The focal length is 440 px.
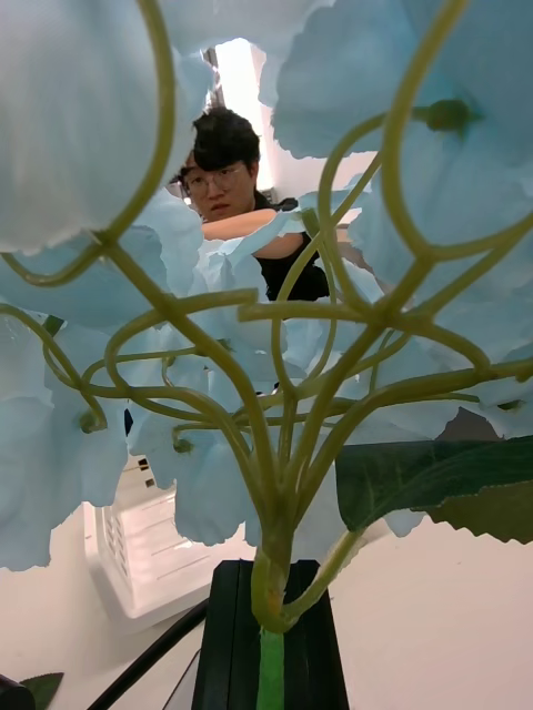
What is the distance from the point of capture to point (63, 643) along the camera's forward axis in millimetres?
523

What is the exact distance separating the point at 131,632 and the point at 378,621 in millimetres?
291

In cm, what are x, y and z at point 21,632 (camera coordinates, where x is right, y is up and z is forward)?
(-30.4, -35.2, 54.9)

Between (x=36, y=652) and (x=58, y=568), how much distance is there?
131 millimetres

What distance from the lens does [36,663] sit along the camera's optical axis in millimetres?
507

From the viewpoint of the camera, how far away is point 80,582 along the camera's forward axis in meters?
0.607

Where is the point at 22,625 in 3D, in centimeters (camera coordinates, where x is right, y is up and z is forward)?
(-30.8, -34.9, 55.9)

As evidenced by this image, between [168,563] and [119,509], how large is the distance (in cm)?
15.7

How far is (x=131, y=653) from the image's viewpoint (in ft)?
1.626

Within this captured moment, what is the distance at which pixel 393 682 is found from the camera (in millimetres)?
421

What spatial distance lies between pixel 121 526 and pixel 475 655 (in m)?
0.499

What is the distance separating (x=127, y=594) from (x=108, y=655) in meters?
0.064

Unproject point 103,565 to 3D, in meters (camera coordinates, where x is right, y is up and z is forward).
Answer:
(-0.179, -0.238, 0.494)

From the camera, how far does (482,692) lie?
15.75 inches

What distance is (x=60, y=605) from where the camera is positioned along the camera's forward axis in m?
0.578

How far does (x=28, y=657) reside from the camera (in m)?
0.516

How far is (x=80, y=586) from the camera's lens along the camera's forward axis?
0.601 m
